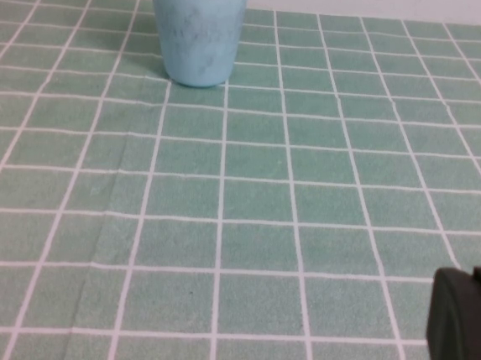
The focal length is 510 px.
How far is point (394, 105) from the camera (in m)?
0.455
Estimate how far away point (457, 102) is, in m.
0.471
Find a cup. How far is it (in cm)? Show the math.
Location: (213, 9)
Opposite edges: (156, 22), (242, 22)
Span in pixels = 242 - 156 = 86 px
True span ≈ 6.8 cm
Distance = focal length × true span / span in pixels = 510 × 6.8 / 86 = 40.3 cm
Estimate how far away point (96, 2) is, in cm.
53.5
